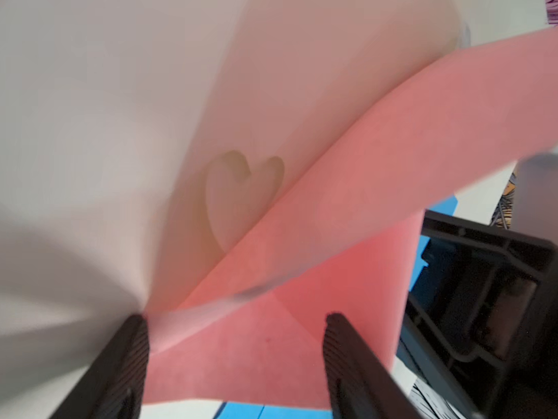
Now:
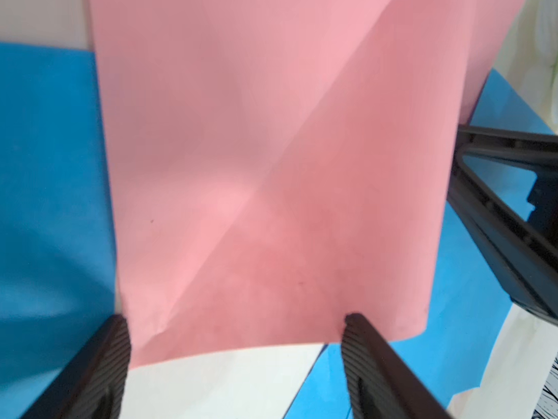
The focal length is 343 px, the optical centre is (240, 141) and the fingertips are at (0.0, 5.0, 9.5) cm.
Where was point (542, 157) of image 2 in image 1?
[438, 235]
